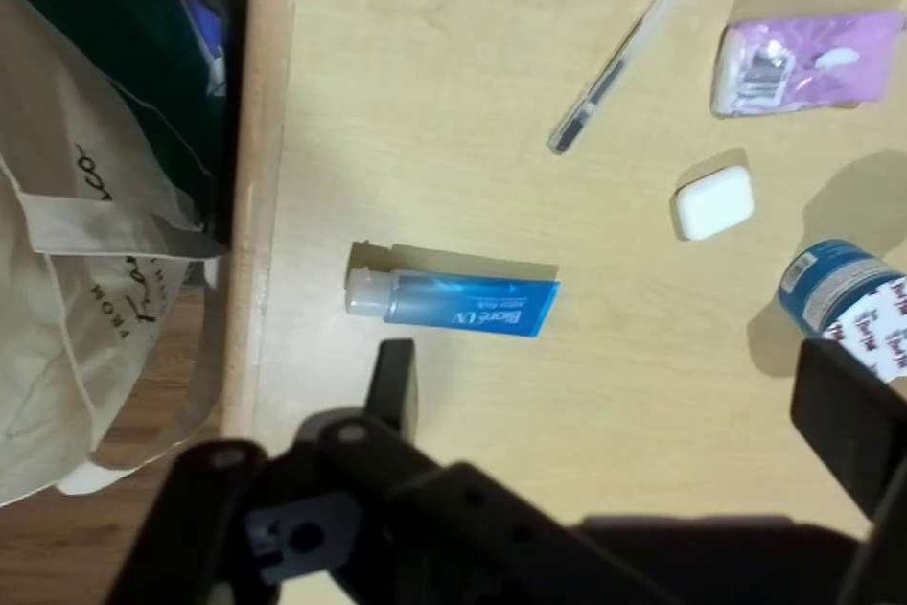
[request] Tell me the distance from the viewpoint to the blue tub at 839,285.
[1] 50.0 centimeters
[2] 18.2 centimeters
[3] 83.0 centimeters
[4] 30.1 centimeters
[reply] [1] 50.0 centimeters
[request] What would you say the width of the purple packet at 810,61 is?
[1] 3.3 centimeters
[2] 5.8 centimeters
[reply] [2] 5.8 centimeters
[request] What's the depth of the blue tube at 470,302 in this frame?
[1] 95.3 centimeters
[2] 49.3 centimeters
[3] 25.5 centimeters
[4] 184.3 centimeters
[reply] [2] 49.3 centimeters
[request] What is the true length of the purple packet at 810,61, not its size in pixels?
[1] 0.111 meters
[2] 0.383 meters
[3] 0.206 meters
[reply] [1] 0.111 meters
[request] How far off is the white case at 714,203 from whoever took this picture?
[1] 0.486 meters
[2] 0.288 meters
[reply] [1] 0.486 meters
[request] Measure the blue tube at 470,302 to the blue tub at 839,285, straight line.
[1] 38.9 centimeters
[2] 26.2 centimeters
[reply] [2] 26.2 centimeters
